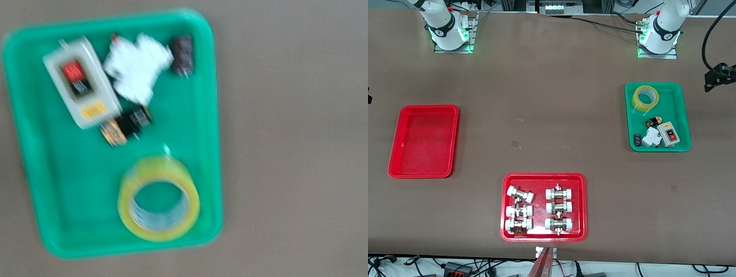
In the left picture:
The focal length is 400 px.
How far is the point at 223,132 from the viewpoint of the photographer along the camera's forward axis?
1.863ft

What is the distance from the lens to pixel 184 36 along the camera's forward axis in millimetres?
494

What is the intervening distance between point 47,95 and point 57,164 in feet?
0.331

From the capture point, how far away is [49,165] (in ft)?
1.790

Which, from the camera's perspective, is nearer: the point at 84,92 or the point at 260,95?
the point at 84,92

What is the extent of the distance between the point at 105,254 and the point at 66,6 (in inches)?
13.81

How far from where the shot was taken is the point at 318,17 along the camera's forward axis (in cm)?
53.0

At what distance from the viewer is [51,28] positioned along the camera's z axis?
47.5 centimetres

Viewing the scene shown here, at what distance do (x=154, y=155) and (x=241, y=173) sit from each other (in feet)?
0.426

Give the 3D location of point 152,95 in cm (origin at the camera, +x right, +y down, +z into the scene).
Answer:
(-4.3, -5.8, 53.5)

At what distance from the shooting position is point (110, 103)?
0.486 m

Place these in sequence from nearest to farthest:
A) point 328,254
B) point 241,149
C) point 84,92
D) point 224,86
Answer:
point 84,92
point 224,86
point 241,149
point 328,254

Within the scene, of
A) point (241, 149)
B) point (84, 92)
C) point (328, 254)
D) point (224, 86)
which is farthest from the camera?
point (328, 254)

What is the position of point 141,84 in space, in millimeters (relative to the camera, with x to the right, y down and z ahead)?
(-54, -68, 496)

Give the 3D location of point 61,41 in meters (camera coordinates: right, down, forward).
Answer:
(-0.155, -0.122, 0.488)

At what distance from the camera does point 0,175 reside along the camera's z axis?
54.7 cm

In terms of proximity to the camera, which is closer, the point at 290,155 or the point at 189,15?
the point at 189,15

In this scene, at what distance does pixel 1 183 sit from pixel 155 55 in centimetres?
29.0

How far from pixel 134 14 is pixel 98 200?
0.269 metres

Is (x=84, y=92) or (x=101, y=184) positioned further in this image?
(x=101, y=184)

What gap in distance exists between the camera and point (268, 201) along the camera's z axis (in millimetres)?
614

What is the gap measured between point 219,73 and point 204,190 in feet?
0.555

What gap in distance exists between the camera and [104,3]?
489 millimetres
